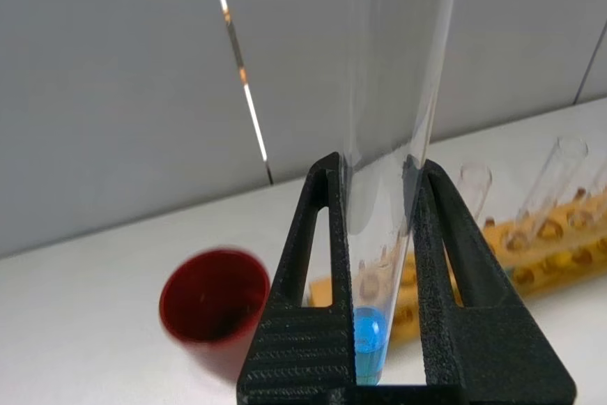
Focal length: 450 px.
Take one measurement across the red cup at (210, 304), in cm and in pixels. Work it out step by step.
Physical span ≈ 8.3 cm
Endpoints: (192, 354), (232, 249)
Span in the image = √((232 − 192)² + (354 − 249)²) = 112 px
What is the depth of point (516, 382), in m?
0.067
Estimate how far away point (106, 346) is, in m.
0.410
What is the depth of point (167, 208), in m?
0.510
